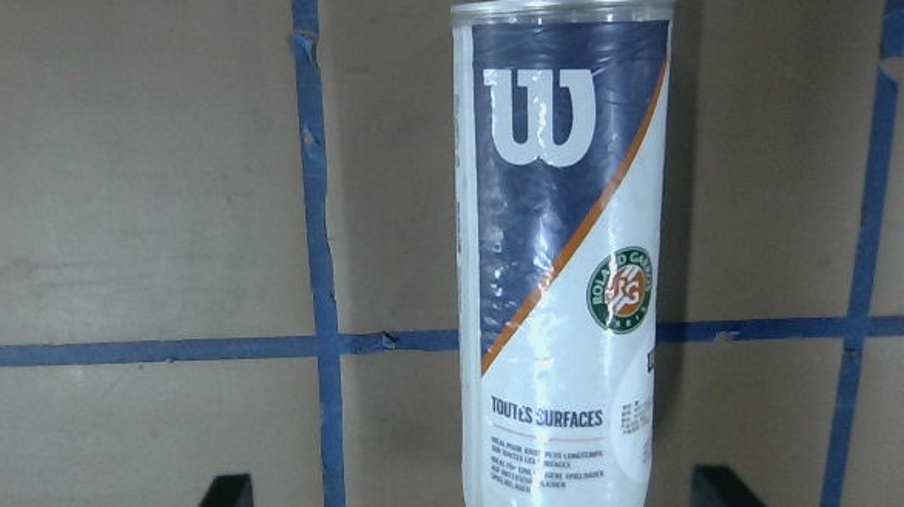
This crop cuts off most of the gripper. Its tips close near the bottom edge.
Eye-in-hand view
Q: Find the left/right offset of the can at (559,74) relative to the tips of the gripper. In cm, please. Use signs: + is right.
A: 3.2
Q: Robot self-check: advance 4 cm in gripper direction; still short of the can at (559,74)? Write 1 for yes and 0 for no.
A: 1
